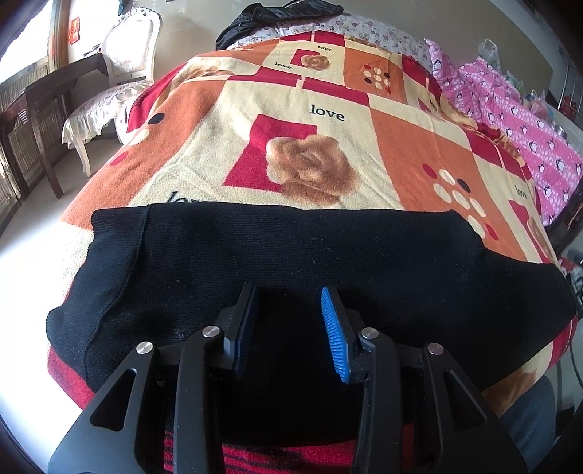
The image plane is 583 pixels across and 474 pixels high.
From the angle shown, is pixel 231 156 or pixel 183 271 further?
pixel 231 156

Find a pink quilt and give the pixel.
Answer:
[510, 120]

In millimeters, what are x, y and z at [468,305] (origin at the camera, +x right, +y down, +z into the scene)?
(131, 49, 119)

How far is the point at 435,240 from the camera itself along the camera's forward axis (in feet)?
0.47

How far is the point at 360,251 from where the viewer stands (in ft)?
0.44

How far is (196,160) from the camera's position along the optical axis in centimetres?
22.2

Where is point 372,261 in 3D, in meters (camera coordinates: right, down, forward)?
(0.052, 0.014, 0.132)

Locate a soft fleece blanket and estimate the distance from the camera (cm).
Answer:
[321,117], 29.4 cm

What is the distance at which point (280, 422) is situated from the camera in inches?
3.37

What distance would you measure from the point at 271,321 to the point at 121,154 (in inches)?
11.55

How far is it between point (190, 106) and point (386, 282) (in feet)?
1.16

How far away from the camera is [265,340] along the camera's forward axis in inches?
4.24

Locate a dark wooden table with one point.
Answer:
[34, 116]

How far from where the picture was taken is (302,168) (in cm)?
22.5

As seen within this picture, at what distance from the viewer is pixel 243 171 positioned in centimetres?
21.3

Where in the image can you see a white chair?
(120, 66)

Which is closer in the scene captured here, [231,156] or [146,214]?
[146,214]

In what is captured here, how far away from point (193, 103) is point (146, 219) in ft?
0.86

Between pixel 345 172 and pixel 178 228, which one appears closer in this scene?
pixel 178 228

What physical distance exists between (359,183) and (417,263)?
117 mm

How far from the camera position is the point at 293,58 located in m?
0.59
